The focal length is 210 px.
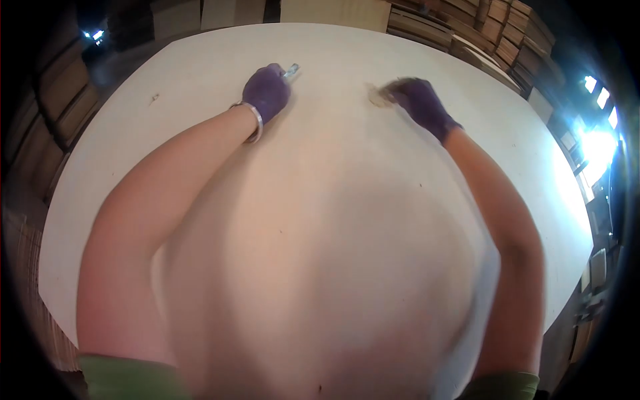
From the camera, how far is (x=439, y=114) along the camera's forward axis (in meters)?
0.247

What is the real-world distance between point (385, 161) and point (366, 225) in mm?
110

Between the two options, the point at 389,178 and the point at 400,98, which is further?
the point at 400,98

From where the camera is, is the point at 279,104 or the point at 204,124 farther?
the point at 279,104

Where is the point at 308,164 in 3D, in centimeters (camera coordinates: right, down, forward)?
(-0.7, -3.9, 26.7)

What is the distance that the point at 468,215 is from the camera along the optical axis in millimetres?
246

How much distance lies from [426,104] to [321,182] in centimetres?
20.6

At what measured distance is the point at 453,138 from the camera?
238mm

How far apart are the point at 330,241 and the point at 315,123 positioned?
0.611 ft

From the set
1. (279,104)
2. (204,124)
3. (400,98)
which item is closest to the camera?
(204,124)

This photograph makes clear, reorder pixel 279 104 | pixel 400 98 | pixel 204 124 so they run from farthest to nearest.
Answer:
pixel 400 98 → pixel 279 104 → pixel 204 124

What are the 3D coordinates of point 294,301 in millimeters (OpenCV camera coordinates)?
(-20, 108, 187)

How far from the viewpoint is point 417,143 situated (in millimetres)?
312

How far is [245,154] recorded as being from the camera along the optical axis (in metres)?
0.267

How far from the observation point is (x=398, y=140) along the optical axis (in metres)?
0.310

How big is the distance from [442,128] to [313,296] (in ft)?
0.921

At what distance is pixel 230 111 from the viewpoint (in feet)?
0.689

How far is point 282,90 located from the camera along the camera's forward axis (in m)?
0.271

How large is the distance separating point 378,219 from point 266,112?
0.197 meters

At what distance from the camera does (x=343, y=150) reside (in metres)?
0.286

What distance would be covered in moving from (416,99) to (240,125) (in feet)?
0.871

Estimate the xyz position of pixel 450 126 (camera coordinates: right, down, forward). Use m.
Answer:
(0.198, -0.098, 0.237)
